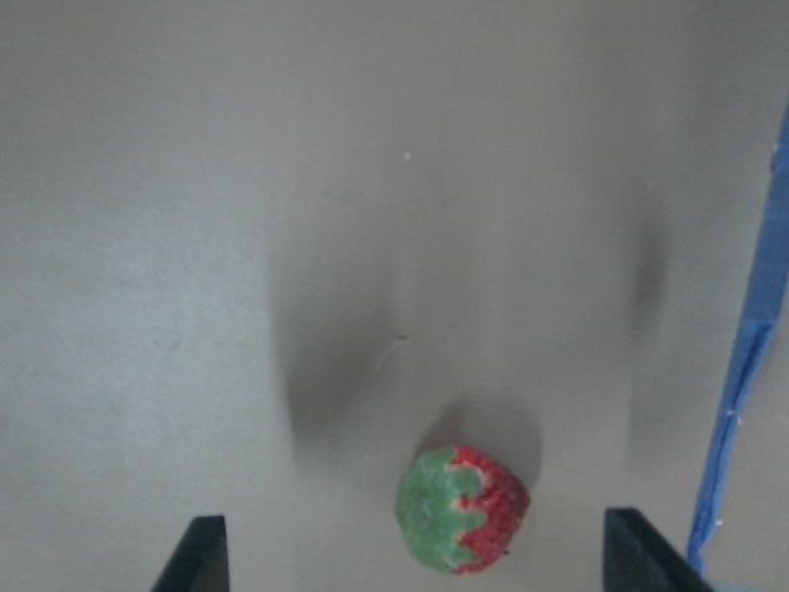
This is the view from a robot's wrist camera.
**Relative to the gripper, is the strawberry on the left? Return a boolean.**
False

